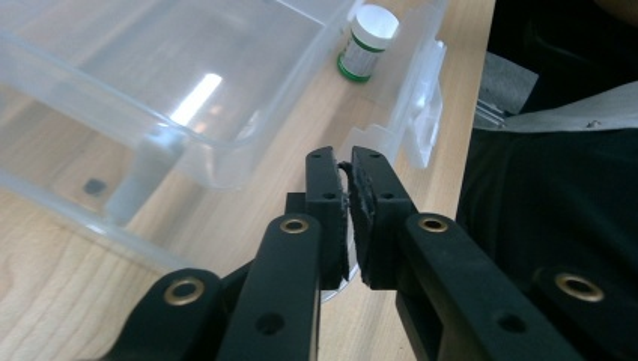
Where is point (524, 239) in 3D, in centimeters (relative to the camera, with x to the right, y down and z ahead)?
(17.1, 5.0, 26.7)

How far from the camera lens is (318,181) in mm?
93

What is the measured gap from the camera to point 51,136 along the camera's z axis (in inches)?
8.69

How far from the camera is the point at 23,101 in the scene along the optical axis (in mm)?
227

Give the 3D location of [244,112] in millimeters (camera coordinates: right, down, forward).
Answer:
(-60, -56, 268)

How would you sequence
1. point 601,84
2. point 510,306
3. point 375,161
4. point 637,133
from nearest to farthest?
point 510,306 < point 375,161 < point 637,133 < point 601,84

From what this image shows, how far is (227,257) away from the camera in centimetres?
21.3

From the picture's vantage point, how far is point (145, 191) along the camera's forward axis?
0.219 m

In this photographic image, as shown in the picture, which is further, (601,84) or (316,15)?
(601,84)

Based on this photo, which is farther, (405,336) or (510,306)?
(405,336)

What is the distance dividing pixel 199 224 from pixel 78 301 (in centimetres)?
7.7

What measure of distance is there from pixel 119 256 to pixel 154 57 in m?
0.166

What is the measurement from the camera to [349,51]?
0.294 m

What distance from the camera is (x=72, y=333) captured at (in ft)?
0.577

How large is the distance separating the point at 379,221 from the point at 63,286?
0.646ft

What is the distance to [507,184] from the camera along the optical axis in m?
0.305

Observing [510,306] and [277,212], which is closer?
[510,306]

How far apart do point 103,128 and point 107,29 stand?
10.4 cm

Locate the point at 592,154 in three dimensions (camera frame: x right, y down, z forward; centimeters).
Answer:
(24.1, -2.2, 28.4)

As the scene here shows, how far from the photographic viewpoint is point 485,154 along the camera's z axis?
14.12 inches

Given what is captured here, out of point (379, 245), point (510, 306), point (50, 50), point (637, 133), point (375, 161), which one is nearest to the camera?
point (510, 306)

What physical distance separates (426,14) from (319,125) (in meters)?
0.115

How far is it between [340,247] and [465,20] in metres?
0.443
